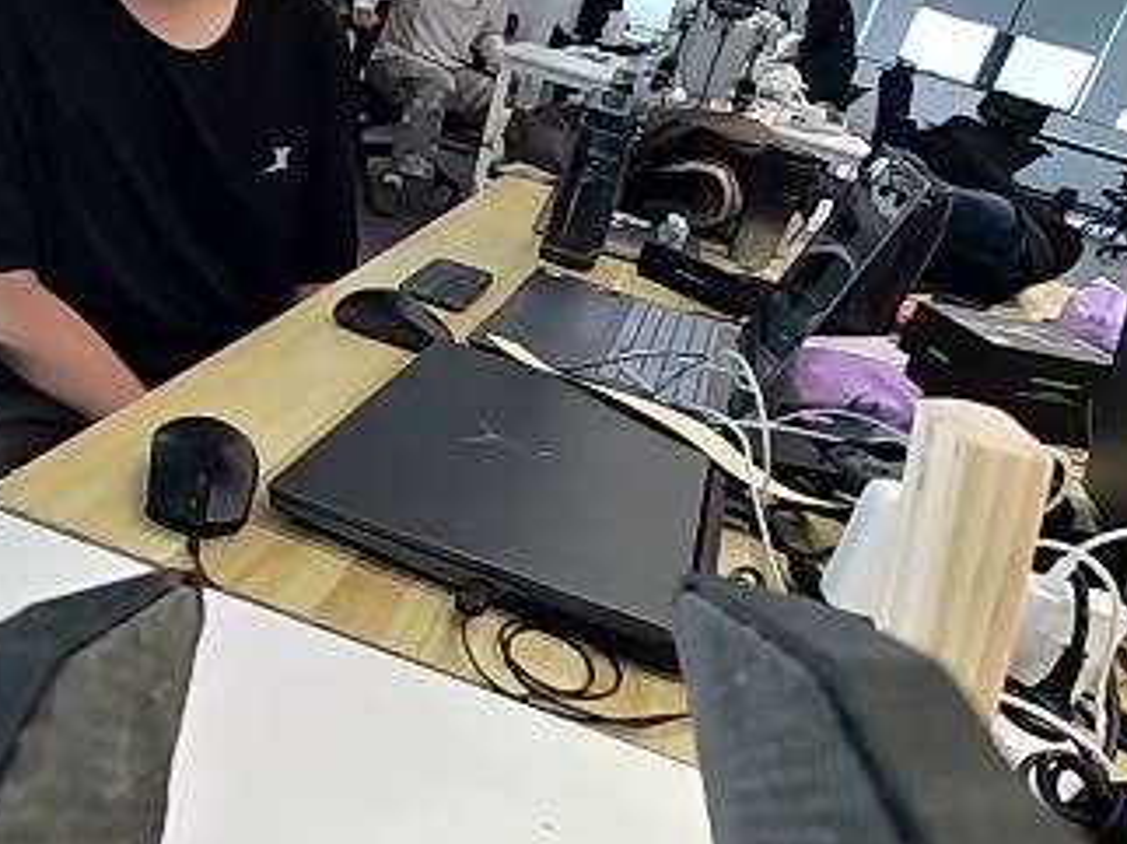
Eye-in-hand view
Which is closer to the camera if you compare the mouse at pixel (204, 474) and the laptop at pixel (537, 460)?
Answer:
The mouse
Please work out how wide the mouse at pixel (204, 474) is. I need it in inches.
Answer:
2.2 inches
